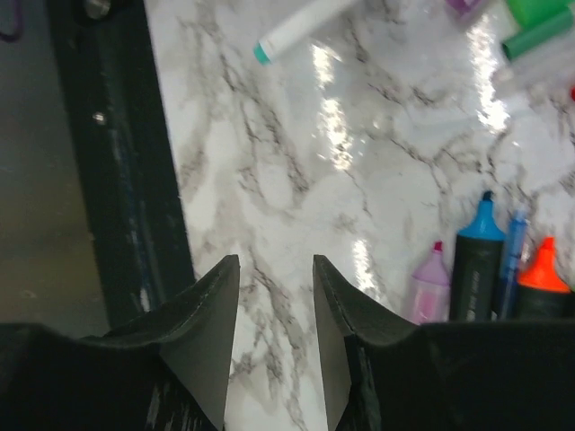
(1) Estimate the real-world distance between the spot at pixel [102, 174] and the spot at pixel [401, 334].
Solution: 34.3 centimetres
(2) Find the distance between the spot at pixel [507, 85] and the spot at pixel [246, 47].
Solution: 17.6 centimetres
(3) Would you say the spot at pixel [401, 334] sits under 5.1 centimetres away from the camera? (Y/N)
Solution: N
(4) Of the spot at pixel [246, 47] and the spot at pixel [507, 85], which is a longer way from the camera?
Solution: the spot at pixel [246, 47]
